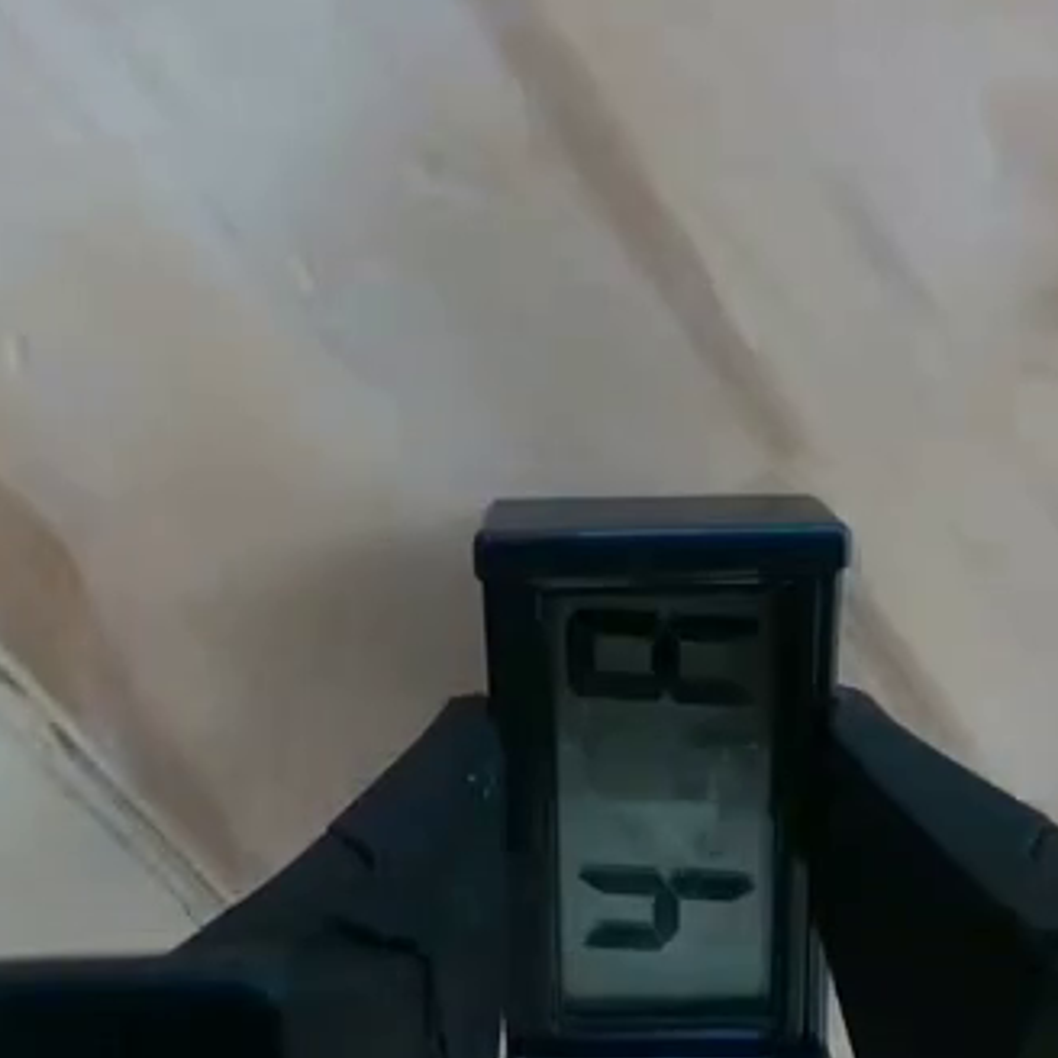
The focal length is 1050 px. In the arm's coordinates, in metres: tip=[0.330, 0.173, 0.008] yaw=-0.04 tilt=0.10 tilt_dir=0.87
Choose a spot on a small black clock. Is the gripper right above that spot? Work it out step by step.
Small black clock: at (666, 791)
Going straight down, the gripper lands at: (669, 736)
Gap right in the picture ≈ -0.002 m
Gap up in the picture ≈ -0.001 m
Picture right, in the arm's axes = (cos(yaw), sin(yaw)) = (cos(-0.04), sin(-0.04)) = (0.999, -0.040)
Picture up, in the arm's axes = (-sin(yaw), cos(yaw)) = (0.040, 0.999)
Move = gap right · picture right + gap up · picture up = -0.002 · (0.999, -0.040) + (-0.001) · (0.040, 0.999) = (-0.002, -0.001) m
Goal = tip + move = (0.330, 0.173) + (-0.002, -0.001) = (0.328, 0.172) m
Distance to move = √((-0.002)² + (-0.001)²) = 0.002 m
Lined up (within 0.02 m)? 0.002 < 0.02, so yes
